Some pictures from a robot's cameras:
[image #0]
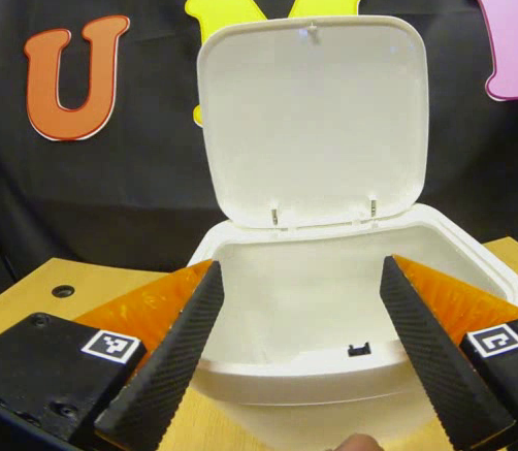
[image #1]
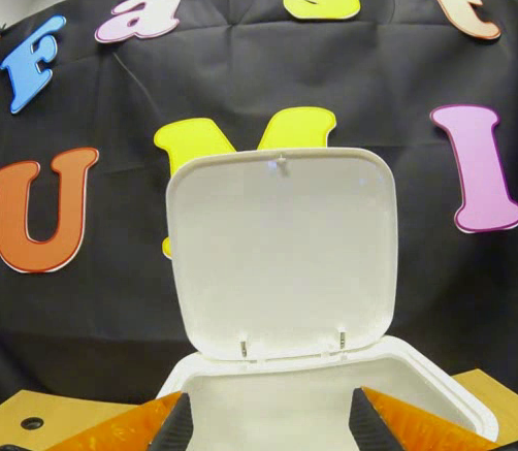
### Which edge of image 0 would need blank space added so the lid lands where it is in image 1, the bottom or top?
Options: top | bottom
top

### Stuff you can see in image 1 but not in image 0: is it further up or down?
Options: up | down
up

